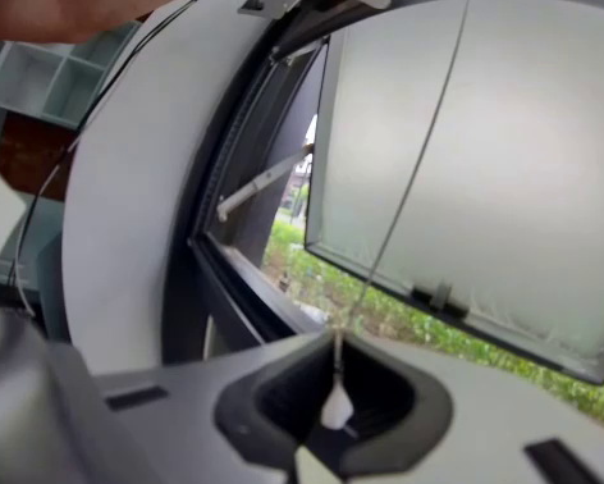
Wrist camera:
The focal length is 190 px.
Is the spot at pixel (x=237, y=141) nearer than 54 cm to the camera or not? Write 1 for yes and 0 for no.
1
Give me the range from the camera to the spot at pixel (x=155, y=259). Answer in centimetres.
It's roughly 41.4 cm from the lens.
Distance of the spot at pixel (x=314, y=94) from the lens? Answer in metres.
Estimated at 0.473 m.
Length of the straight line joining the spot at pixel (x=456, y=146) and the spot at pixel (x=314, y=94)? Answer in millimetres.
~410 mm
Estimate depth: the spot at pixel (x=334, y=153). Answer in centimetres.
49.8 cm or so.
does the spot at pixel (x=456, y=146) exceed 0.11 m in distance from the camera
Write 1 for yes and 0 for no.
1
